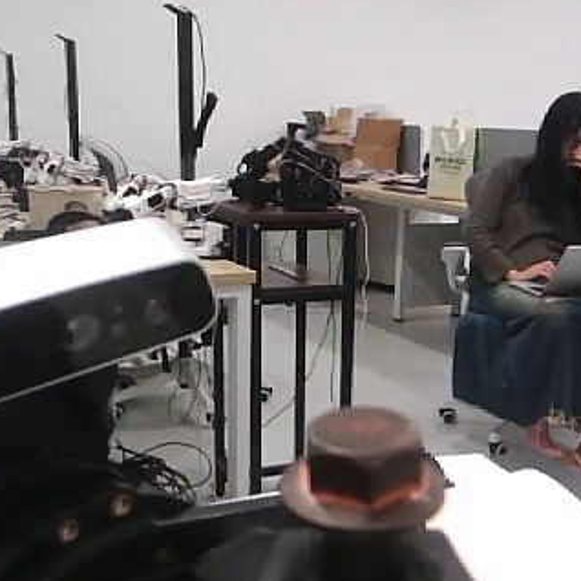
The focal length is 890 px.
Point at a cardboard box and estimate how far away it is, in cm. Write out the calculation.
Pixel: (46, 200)
Edge pixels: (30, 207), (101, 207)
Span in pixels = 101 − 30 = 71 px
Real span ≈ 15.2 cm
Distance from the camera = focal length × real span / span in pixels = 890 × 15.2 / 71 = 190.5 cm
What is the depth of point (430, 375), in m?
4.198
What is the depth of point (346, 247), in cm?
232.9
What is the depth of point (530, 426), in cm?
312.7
